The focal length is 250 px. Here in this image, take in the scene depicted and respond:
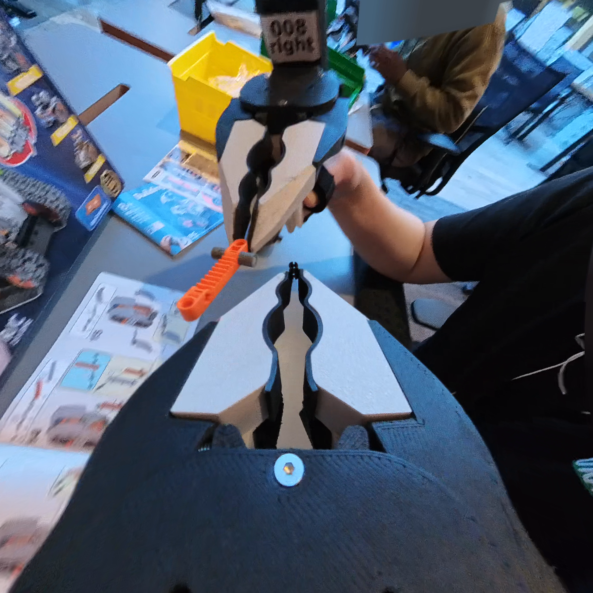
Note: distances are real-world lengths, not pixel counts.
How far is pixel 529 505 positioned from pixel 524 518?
0.015m

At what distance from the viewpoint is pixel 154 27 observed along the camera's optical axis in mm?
639

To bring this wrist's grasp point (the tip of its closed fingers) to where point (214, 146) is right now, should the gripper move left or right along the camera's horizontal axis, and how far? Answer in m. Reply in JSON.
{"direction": "left", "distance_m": 0.160}

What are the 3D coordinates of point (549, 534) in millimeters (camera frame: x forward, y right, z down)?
(228, 232, 218)

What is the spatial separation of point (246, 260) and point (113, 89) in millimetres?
602

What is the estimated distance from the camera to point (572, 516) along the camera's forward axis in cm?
21.8

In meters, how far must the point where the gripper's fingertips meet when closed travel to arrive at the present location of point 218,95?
0.438

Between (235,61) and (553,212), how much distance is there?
630mm

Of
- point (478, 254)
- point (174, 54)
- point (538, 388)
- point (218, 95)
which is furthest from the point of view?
point (174, 54)

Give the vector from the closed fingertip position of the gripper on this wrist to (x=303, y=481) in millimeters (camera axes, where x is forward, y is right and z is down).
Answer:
(-104, 2, 51)

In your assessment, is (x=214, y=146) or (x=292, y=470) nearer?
(x=292, y=470)

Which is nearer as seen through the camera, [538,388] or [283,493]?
[283,493]

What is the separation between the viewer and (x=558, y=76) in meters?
0.925

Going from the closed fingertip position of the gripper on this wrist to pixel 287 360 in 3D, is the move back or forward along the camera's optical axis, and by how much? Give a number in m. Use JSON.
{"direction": "forward", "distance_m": 0.184}

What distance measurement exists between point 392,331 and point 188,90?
20.66 inches

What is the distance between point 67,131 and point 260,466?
38.7cm

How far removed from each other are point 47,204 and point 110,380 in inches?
7.36

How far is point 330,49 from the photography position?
74.6 centimetres

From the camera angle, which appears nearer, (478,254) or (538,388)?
(538,388)

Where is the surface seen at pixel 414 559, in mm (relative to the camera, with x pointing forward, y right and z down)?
(40, 19, 42)

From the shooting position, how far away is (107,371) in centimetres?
25.8

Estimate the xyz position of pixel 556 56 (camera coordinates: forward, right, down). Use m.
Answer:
(3.602, 3.768, -3.472)

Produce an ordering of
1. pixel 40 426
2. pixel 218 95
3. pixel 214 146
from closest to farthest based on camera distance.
pixel 40 426, pixel 218 95, pixel 214 146

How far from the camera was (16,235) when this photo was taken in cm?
22.4

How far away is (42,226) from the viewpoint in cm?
24.6

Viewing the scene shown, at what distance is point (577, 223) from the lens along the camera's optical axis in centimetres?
26.0

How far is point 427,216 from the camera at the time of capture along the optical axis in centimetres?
209.5
